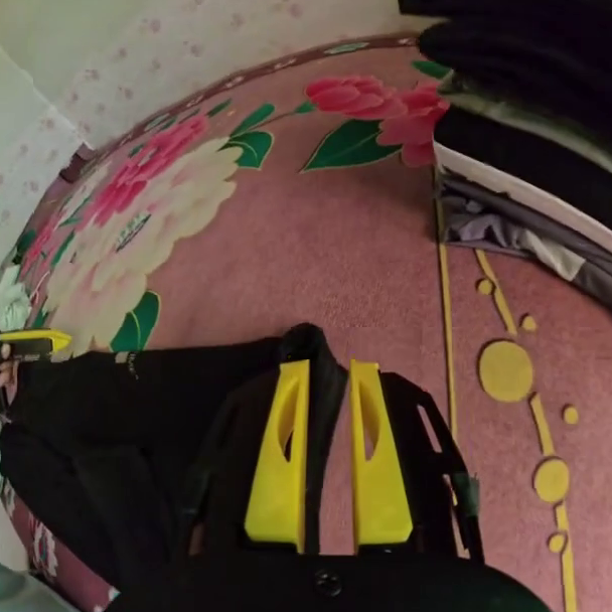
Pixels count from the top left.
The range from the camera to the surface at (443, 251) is 12.3 inches.
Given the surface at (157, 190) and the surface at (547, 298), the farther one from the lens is the surface at (157, 190).
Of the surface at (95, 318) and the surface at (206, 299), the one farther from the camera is the surface at (95, 318).
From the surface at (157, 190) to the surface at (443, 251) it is 30.2 inches.
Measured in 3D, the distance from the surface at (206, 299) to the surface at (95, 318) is 12.8 inches.
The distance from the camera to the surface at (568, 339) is 8.1 inches.
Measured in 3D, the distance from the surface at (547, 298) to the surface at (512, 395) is 4.8 inches.
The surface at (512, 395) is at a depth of 8.0 inches.
